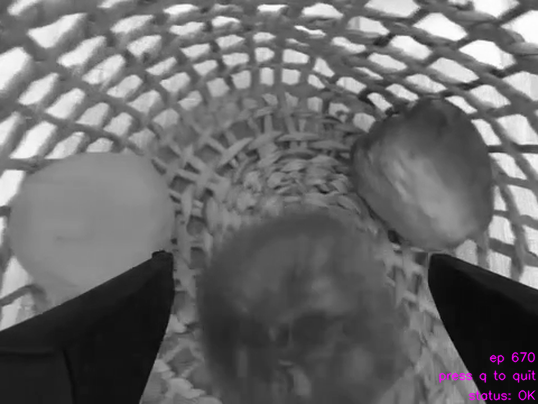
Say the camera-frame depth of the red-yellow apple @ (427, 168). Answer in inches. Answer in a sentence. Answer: Seen from the camera, the red-yellow apple @ (427, 168) lies at a depth of 7.5 inches.
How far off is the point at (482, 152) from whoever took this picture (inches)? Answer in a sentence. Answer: The point at (482, 152) sits 7.8 inches from the camera.
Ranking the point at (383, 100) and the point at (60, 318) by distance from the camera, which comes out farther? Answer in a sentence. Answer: Of the point at (383, 100) and the point at (60, 318), the one sitting further away is the point at (383, 100).
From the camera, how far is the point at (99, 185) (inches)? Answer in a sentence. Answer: From the look of it, the point at (99, 185) is 6.6 inches from the camera.
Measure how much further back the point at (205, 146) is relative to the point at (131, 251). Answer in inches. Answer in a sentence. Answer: With the point at (131, 251) set to zero depth, the point at (205, 146) sits at 3.2 inches.
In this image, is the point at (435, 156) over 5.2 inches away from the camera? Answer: Yes.
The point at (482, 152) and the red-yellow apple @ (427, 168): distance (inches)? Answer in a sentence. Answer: Between the point at (482, 152) and the red-yellow apple @ (427, 168), the distance is 1.5 inches.
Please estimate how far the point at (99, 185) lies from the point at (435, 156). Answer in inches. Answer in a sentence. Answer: The segment joining the point at (99, 185) and the point at (435, 156) has a length of 6.7 inches.
